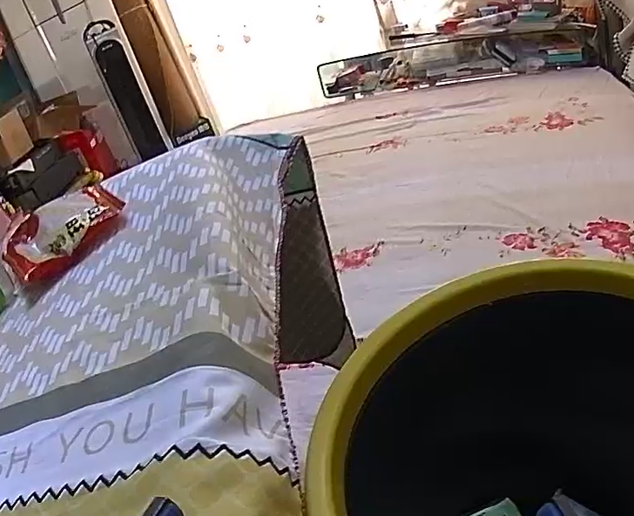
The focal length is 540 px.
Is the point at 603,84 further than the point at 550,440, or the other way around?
the point at 603,84

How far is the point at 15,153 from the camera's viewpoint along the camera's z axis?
1.956 m

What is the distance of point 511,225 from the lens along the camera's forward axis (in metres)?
1.183

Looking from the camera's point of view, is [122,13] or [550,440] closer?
[550,440]

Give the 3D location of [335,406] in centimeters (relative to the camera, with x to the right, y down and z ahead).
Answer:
(0.9, 7.0, 24.6)

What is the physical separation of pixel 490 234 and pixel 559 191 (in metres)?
0.258

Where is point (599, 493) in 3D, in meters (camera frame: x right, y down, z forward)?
(0.206, 0.164, 0.322)

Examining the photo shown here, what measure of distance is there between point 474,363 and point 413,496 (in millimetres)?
91

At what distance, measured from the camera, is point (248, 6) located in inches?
102.23

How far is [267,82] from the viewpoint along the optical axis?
9.202 ft

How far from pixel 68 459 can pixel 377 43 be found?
2706 mm

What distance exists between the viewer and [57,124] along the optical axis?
2.179 metres

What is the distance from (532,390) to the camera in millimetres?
304

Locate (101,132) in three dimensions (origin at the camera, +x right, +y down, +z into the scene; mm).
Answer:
(-1035, -640, 2416)

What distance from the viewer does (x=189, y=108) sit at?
277.3 cm

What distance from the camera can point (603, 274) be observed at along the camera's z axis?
0.873ft

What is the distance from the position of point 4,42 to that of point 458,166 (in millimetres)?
2172

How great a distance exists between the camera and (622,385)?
10.89 inches

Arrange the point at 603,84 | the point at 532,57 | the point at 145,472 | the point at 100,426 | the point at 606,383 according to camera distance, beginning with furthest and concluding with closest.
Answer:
the point at 532,57 → the point at 603,84 → the point at 606,383 → the point at 100,426 → the point at 145,472

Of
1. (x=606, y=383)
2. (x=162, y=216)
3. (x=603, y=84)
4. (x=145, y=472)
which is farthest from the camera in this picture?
(x=603, y=84)

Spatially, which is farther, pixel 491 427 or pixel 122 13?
pixel 122 13

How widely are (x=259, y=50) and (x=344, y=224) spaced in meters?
1.710

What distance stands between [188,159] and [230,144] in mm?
50
